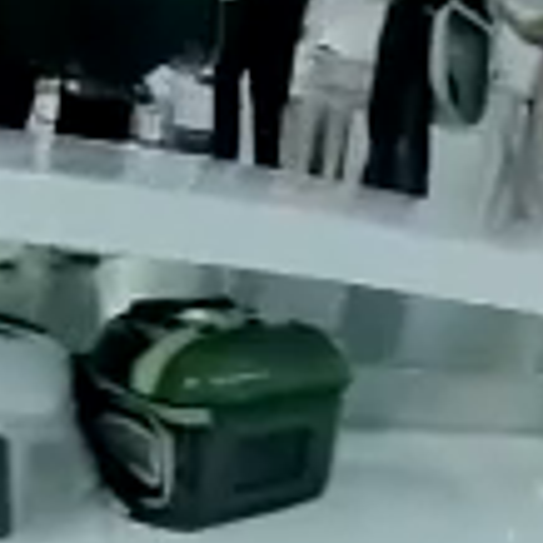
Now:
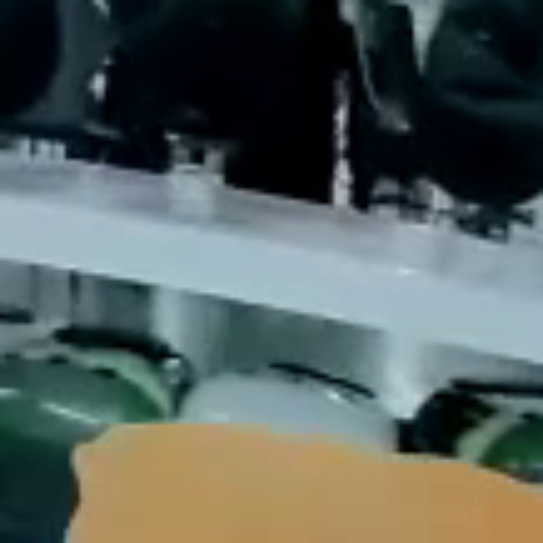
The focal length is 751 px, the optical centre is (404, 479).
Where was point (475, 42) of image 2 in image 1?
out of view
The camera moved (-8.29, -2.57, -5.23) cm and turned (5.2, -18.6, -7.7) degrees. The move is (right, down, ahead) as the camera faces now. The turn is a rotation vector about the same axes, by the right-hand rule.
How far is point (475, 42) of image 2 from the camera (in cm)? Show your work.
Match in image 1: out of view, so can't triangulate
Estimated depth ≈ 51.2 cm
